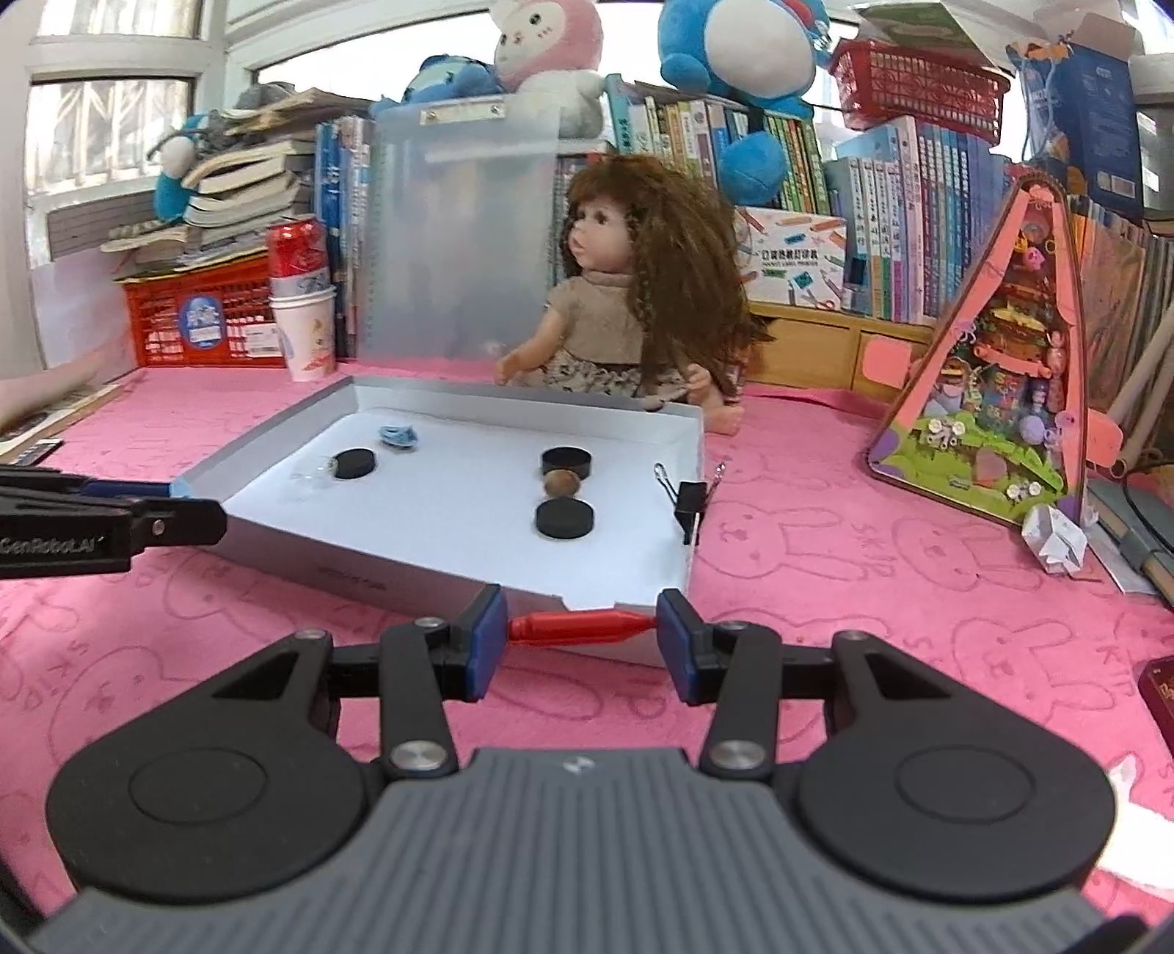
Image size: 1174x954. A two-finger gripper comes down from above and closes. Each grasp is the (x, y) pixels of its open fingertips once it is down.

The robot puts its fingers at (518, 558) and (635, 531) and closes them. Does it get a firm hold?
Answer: No

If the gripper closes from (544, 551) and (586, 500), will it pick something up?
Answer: Yes

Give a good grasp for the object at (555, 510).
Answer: [[517, 523], [611, 525]]

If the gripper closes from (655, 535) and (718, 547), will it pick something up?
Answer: Yes

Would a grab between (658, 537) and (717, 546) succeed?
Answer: Yes

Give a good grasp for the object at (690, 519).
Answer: [[650, 536], [725, 547]]

